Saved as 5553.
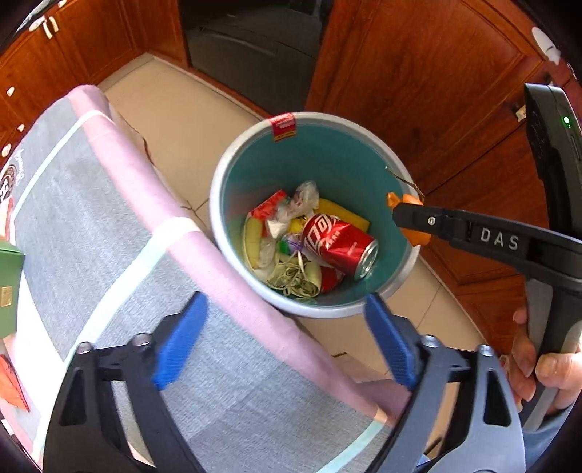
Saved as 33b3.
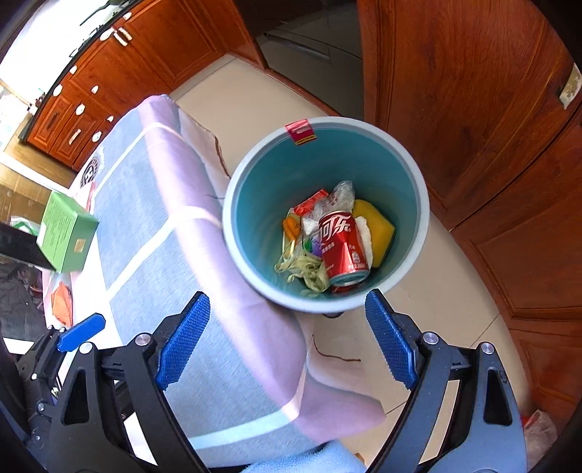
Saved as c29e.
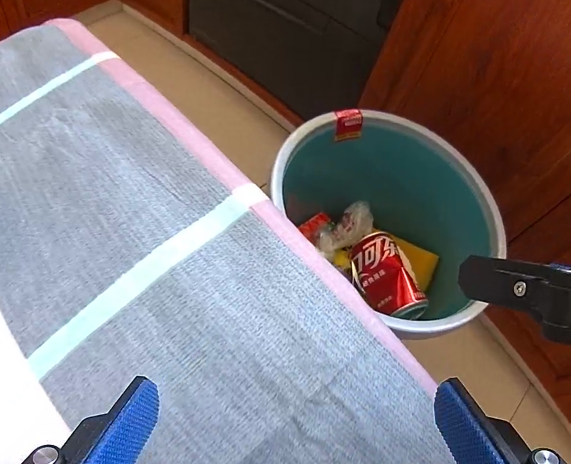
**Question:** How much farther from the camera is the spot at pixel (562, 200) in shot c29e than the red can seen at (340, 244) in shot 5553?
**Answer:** 15.9 cm.

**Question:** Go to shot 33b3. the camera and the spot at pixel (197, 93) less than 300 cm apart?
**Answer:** Yes.

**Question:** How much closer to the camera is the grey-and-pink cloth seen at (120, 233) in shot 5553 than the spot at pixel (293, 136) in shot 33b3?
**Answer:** 14.9 cm.

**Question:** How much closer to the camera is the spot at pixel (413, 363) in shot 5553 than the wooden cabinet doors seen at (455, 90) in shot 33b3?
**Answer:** 15.6 cm.

